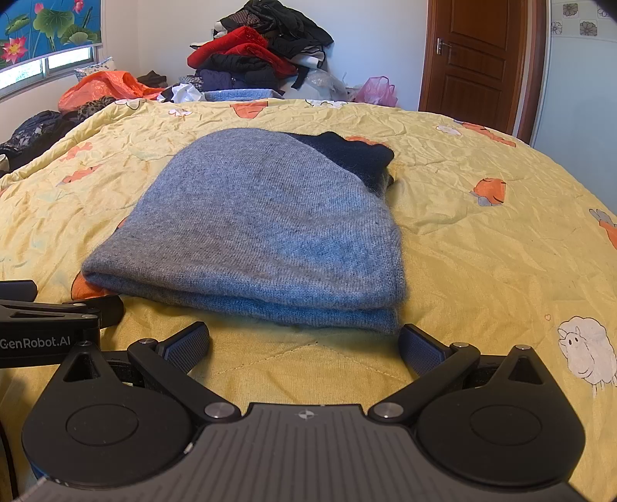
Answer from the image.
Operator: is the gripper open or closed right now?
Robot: open
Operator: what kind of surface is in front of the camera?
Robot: a bed with a patterned yellow sheet
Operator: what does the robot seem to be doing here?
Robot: folding clothes
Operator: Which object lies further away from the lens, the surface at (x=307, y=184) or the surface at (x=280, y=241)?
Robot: The surface at (x=307, y=184)
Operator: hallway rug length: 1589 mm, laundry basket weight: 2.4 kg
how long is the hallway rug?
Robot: the hallway rug is 1589 mm long.
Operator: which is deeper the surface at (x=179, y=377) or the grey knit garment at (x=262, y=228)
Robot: The grey knit garment at (x=262, y=228)
